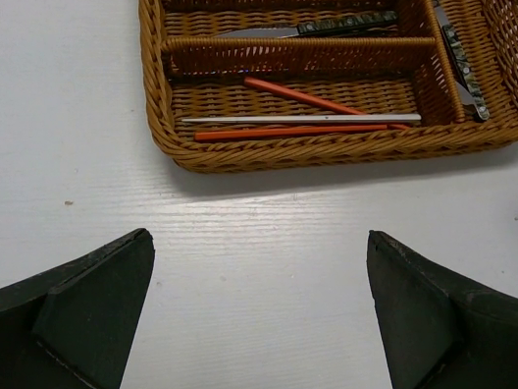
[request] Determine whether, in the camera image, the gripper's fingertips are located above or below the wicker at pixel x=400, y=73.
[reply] The gripper's fingertips appear below the wicker at pixel x=400, y=73 in the camera image.
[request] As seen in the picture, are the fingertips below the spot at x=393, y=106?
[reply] Yes.
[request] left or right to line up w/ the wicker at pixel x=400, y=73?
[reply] Right, as far as I can tell.
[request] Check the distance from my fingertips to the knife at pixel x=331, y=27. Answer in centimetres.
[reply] The fingertips are 32.3cm from the knife at pixel x=331, y=27.
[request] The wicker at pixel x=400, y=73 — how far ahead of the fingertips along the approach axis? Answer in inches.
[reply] Approximately 11.0in.
